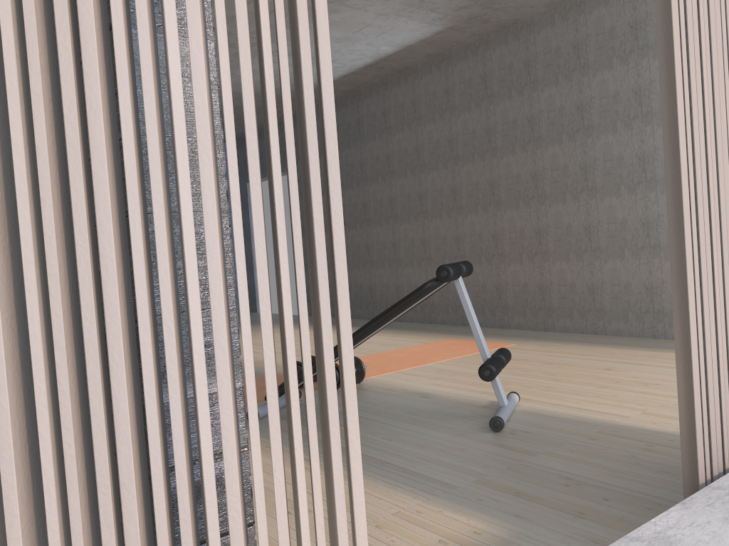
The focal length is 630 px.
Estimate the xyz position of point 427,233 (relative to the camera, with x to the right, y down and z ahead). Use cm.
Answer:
(67, -42, 676)

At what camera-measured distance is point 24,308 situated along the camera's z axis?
2.13 feet

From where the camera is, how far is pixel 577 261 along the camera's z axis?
5329 mm

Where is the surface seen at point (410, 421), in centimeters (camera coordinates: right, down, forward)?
(22, 72, 304)

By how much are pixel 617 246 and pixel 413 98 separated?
2.82 m

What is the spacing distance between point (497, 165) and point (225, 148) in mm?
5639

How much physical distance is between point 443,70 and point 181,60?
18.1 ft

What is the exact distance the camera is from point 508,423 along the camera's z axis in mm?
2886

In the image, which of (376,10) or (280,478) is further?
(376,10)

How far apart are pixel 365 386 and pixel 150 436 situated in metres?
3.28

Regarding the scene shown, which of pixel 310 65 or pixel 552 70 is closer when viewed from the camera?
pixel 310 65

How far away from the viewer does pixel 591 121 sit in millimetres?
5124

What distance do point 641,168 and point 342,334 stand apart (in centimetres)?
461

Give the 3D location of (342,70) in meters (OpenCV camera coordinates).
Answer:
(-0.23, -2.15, 6.66)

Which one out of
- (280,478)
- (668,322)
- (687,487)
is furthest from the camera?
(668,322)

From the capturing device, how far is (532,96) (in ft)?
18.2

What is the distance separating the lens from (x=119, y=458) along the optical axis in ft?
2.17

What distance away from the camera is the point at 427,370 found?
4284 millimetres

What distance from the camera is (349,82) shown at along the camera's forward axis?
7.18 m

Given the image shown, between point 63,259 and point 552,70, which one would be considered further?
point 552,70

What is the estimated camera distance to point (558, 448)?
8.15ft

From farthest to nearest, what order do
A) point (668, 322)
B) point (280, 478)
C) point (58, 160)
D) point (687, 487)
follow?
point (668, 322)
point (687, 487)
point (280, 478)
point (58, 160)

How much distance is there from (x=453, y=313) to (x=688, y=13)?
5.22 meters
